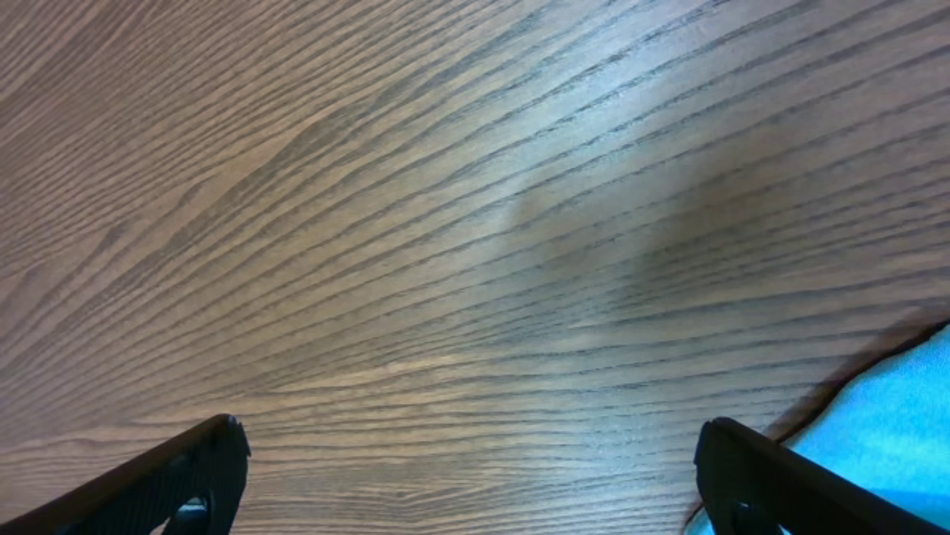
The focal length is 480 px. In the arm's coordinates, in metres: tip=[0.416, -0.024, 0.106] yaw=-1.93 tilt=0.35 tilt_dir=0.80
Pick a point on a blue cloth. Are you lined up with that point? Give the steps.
Blue cloth: pixel (898, 424)
Going straight down, the gripper lands at: (560, 276)
Error right in the image: about 0.120 m
Error up in the image: about -0.038 m
Image right, in the arm's axes = (cos(yaw), sin(yaw)) = (cos(-1.93), sin(-1.93)) = (-0.352, -0.936)
Image up, in the arm's axes = (-sin(yaw), cos(yaw)) = (0.936, -0.352)
Move = error right * image right + error up * image up = 0.120 * (-0.352, -0.936) + (-0.038) * (0.936, -0.352) = (-0.078, -0.099) m
Goal = tip + move = (0.416, -0.024) + (-0.078, -0.099) = (0.338, -0.123) m
Length of the move = sqrt((-0.078)^2 + (-0.099)^2) = 0.126 m
Lined up (within 0.02 m)? 0.126 >= 0.02, so no
